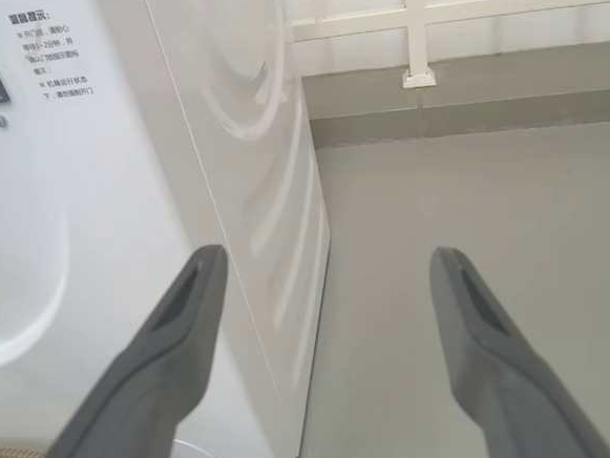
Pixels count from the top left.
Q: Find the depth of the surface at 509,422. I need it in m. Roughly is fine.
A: 0.07
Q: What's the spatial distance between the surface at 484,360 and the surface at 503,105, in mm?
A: 1109
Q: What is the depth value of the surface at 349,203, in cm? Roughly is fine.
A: 100
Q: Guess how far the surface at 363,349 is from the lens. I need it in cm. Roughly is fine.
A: 70
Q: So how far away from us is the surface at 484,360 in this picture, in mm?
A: 81
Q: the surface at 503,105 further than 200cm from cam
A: No
